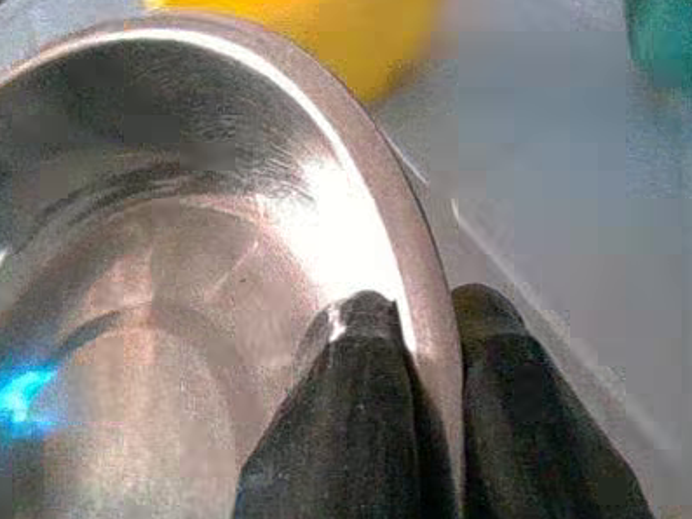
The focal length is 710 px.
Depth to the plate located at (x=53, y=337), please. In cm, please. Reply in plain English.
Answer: In this image, the depth of the plate located at (x=53, y=337) is roughly 16.6 cm.
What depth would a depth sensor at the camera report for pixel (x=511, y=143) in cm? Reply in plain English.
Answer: The distance from the camera to pixel (x=511, y=143) is 20.4 cm.
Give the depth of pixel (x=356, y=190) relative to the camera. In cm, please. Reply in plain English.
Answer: Pixel (x=356, y=190) lies at roughly 8.8 cm from the camera.
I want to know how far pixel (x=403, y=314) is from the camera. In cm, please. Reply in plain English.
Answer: From where the picture was taken, pixel (x=403, y=314) is about 7.9 cm away.
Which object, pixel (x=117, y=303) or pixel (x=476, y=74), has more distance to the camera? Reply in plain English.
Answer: Looking at pixel (x=117, y=303) and pixel (x=476, y=74), the one further back is pixel (x=476, y=74).
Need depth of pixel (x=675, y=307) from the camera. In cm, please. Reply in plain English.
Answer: In camera coordinates, pixel (x=675, y=307) has a depth of 15.3 cm.
